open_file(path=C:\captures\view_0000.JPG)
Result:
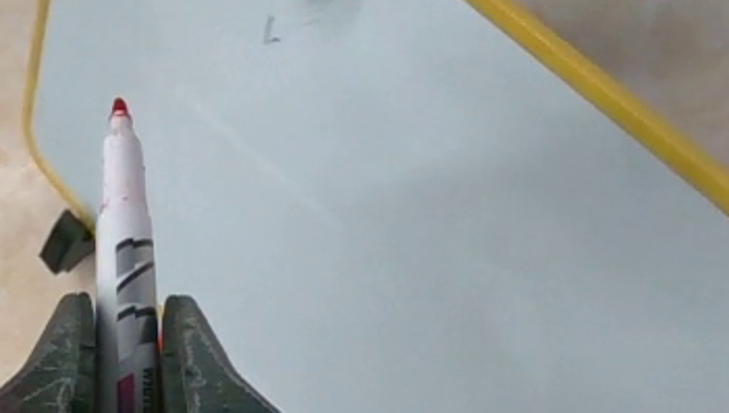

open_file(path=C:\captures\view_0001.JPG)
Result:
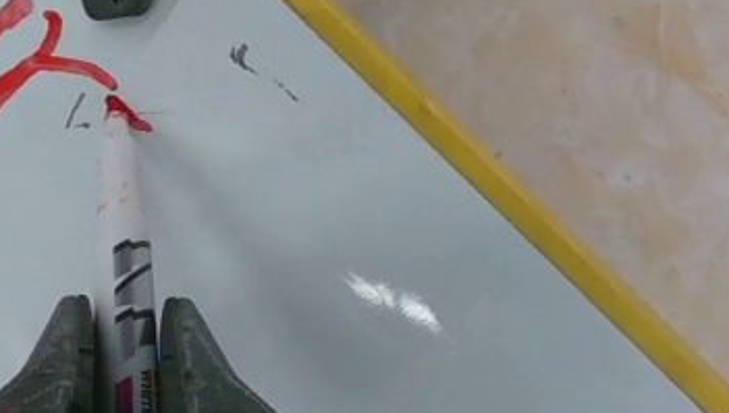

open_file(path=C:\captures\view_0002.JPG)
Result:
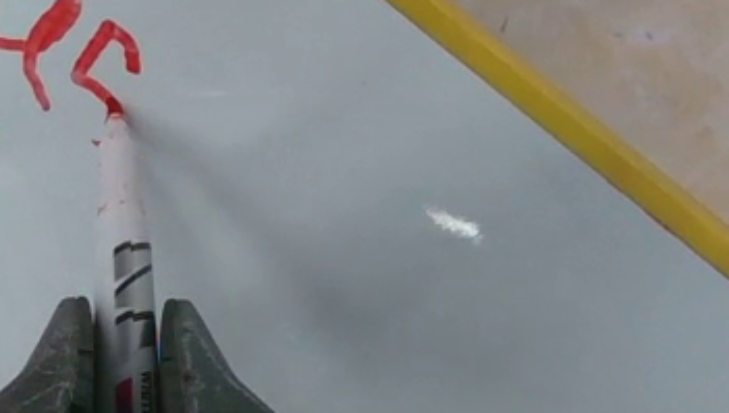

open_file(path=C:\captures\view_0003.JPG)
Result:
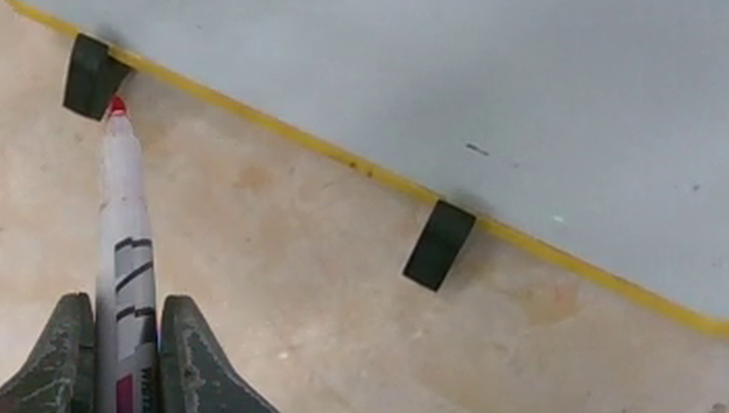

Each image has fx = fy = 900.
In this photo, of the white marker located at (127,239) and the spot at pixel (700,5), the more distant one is the spot at pixel (700,5).
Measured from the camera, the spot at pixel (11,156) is 360 millimetres away.
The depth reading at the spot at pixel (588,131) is 258 millimetres.
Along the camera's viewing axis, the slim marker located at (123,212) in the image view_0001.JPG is 152 millimetres out.
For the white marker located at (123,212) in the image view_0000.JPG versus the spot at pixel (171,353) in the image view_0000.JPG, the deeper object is the white marker located at (123,212) in the image view_0000.JPG.
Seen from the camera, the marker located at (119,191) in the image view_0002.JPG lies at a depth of 157 millimetres.
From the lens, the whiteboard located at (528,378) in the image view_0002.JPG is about 182 millimetres away.
